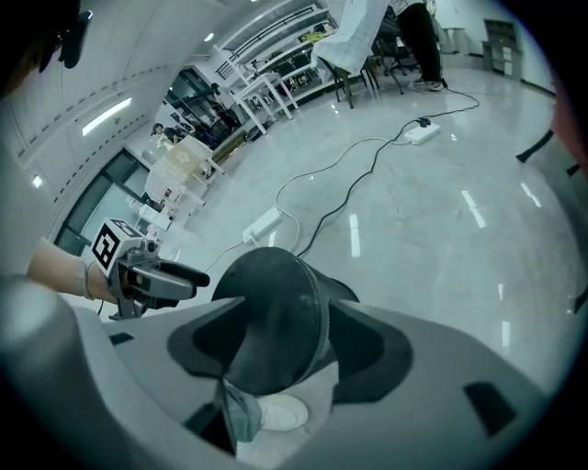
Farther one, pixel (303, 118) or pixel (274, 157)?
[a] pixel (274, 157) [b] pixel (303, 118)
[b] pixel (303, 118)
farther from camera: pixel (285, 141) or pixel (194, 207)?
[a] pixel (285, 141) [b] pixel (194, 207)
[b] pixel (194, 207)
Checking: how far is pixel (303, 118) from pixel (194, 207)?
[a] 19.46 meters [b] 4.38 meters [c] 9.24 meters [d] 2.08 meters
[d] 2.08 meters
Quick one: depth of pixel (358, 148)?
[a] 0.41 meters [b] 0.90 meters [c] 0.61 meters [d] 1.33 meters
[c] 0.61 meters
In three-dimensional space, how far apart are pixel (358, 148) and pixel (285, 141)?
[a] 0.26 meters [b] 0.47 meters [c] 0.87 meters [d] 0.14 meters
[c] 0.87 meters
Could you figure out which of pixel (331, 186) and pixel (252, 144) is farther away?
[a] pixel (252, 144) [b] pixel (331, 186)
[a] pixel (252, 144)
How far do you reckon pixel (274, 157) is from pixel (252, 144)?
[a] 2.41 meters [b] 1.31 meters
[b] 1.31 meters
